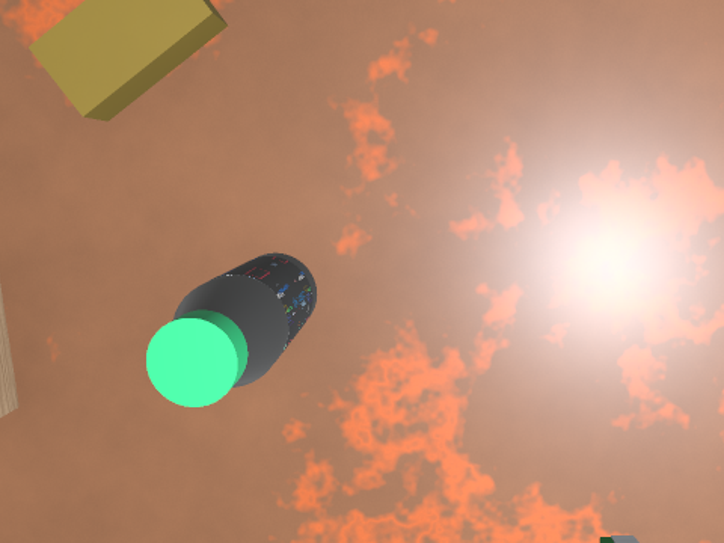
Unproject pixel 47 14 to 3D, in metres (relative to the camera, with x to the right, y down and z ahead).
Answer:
(-0.155, -0.127, 0.338)

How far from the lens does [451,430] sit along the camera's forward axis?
13.82 inches

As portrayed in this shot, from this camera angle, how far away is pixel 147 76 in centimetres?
32.3

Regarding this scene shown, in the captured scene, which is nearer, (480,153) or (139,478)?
(480,153)

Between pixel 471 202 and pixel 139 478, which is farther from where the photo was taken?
pixel 139 478

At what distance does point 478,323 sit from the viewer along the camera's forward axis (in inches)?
13.45

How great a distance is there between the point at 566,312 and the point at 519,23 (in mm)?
147

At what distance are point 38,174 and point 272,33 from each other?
14.0 centimetres

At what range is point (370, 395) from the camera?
35.2 cm

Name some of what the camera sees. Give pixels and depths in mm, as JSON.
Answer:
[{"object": "bottle", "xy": [231, 329], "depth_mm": 224}, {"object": "block", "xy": [122, 49], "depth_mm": 312}]

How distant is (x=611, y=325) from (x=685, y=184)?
3.16 inches

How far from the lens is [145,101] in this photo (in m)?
0.340

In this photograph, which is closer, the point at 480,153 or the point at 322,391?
the point at 480,153

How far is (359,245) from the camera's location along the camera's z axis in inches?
13.43

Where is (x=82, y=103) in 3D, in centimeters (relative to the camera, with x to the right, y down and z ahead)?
(-12.9, -7.8, 31.7)

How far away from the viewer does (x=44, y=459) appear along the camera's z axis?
372 mm

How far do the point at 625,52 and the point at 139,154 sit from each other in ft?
0.815

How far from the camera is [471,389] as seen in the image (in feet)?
1.139
